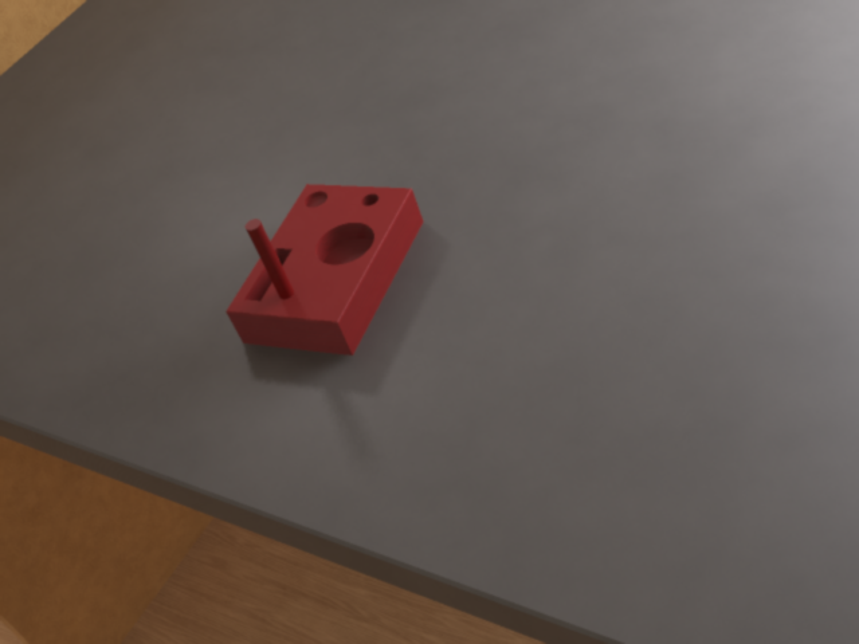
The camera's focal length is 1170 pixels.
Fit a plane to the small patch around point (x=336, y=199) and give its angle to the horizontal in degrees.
0°
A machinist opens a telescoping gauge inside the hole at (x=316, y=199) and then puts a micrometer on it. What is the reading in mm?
17 mm
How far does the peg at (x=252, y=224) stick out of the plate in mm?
59 mm
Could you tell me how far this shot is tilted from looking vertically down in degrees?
47°
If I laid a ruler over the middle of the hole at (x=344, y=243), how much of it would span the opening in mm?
40 mm
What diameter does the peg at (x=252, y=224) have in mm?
10 mm
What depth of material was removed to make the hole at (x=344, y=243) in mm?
15 mm
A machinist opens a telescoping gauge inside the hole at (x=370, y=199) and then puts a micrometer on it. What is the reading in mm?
12 mm
